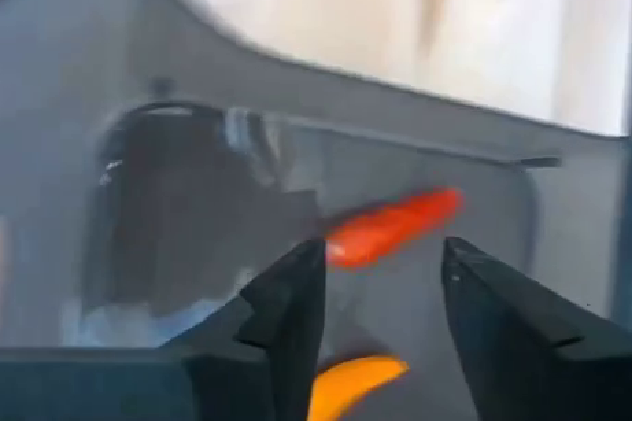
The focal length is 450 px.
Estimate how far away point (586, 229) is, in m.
0.215
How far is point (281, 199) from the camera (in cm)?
15.6
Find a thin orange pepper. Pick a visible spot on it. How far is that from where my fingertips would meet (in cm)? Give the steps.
Where the fingertips would meet: at (389, 261), depth ≈ 11.0 cm
Thin orange pepper: at (374, 233), depth ≈ 16.2 cm
Forward = object depth - fingertip depth = 16.2 - 11.0 = 5.2 cm
Right of the fingertips ≈ 0.0 cm
Down from the fingertips ≈ -0.1 cm
Distance = √(forward² + right² + down²) = √(5.2² + 0.0² + (-0.1)²) = 5.2 cm
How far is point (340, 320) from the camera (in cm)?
16.7
